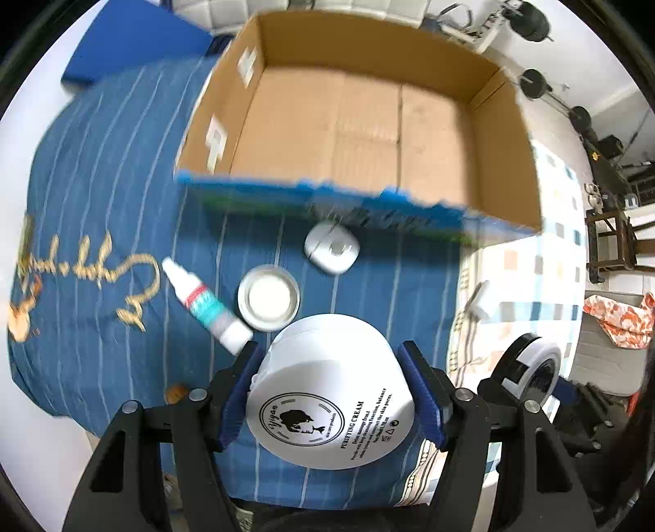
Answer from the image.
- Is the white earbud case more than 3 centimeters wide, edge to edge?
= Yes.
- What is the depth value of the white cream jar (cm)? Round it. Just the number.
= 8
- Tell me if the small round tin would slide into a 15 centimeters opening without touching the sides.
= Yes.
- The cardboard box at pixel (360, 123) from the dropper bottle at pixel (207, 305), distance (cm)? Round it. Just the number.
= 30
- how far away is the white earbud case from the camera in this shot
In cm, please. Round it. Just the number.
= 28
